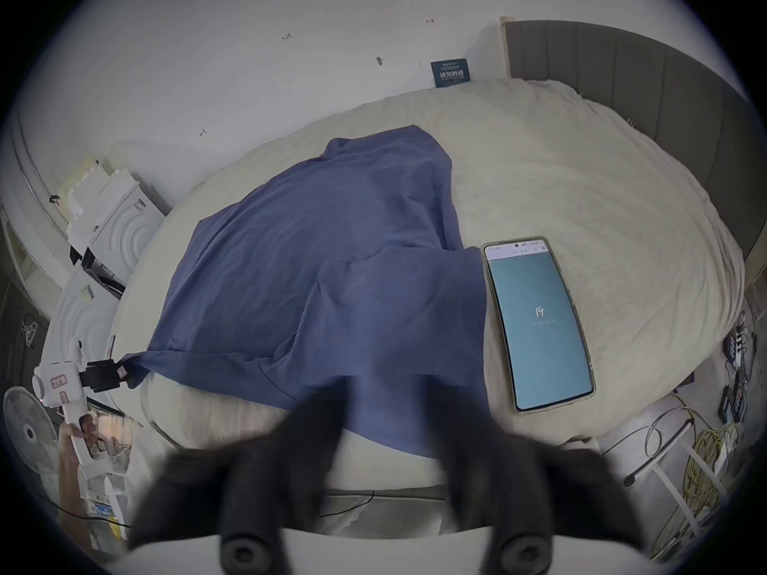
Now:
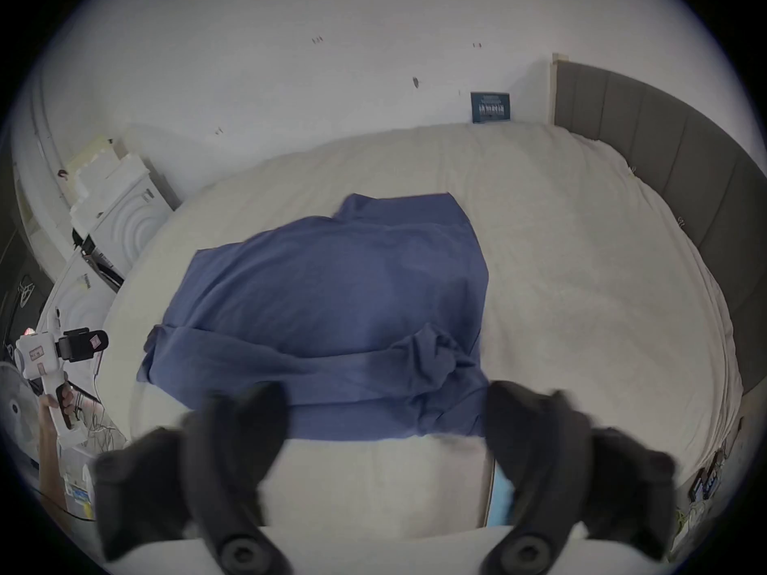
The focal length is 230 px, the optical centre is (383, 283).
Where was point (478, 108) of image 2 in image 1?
[440, 75]
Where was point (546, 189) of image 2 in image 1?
[499, 114]
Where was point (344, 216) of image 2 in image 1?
[329, 154]
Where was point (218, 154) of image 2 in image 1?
[204, 154]
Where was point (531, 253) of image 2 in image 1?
[488, 149]
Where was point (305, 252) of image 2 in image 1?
[299, 185]
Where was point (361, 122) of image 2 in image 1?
[334, 103]
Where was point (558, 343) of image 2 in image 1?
[524, 196]
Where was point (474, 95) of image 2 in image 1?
[434, 64]
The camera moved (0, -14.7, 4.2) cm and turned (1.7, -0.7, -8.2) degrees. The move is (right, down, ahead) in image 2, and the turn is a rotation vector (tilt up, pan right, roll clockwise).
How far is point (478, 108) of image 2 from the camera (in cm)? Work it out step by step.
In image 1: (440, 75)
Lens distortion: too large to triangulate
Depth by eye ≈ 74.0 cm
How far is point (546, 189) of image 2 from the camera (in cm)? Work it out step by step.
In image 1: (499, 114)
Lens distortion: too large to triangulate
Depth by eye ≈ 35.8 cm
